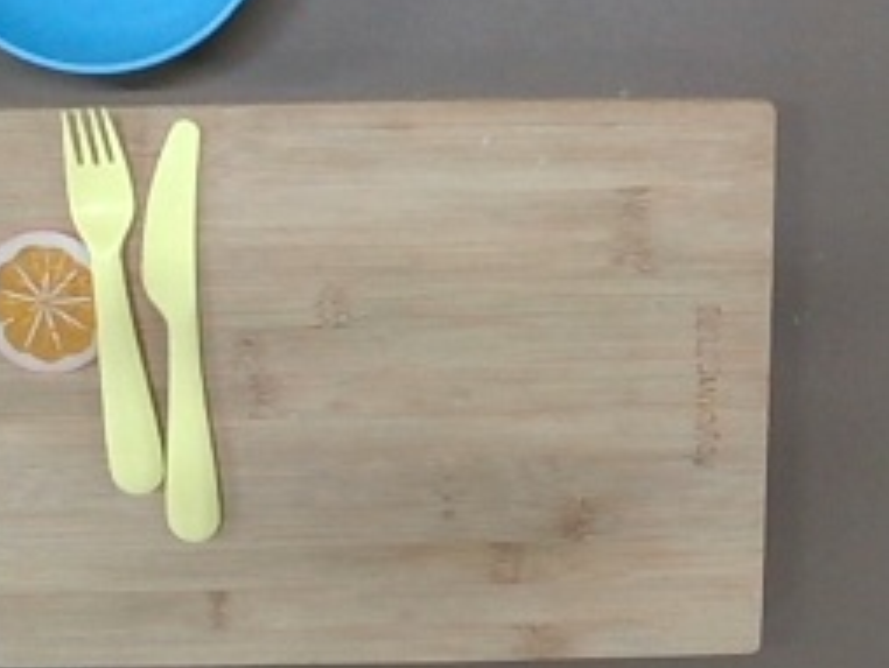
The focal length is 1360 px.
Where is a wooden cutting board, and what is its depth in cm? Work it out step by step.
Pixel: (379, 379)
Opposite edges: (361, 102), (371, 662)
Apparent span = √((371 − 361)² + (662 − 102)²) = 560 px
Physical span ≈ 23.7 cm
Distance = focal length × physical span / apparent span = 1360 × 23.7 / 560 = 57.6 cm
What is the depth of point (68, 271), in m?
0.542
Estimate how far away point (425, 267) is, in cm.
54.9
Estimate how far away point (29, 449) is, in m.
0.558
